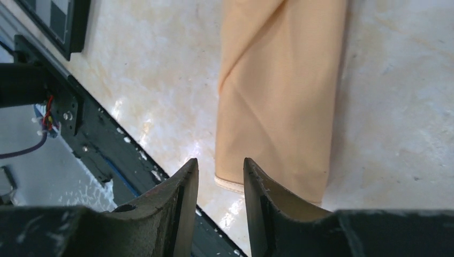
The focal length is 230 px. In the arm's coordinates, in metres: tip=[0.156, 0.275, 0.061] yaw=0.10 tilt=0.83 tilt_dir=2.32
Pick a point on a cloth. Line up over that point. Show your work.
Cloth: at (281, 35)
Going straight down, the gripper lands at: (243, 149)
Error right in the image ≈ 0.023 m
Error up in the image ≈ 0.079 m
Image right, in the arm's axes = (cos(yaw), sin(yaw)) = (cos(0.10), sin(0.10)) = (0.995, 0.100)
Image up, in the arm's axes = (-sin(yaw), cos(yaw)) = (-0.100, 0.995)
Move = error right × image right + error up × image up = 0.023 × (0.995, 0.100) + 0.079 × (-0.100, 0.995) = (0.015, 0.081) m
Target = tip + move = (0.156, 0.275) + (0.015, 0.081) = (0.171, 0.356) m
Distance to move = √(0.015² + 0.081²) = 0.082 m
Lined up to begin with (within 0.02 m)? 0.082 ≥ 0.02, so no
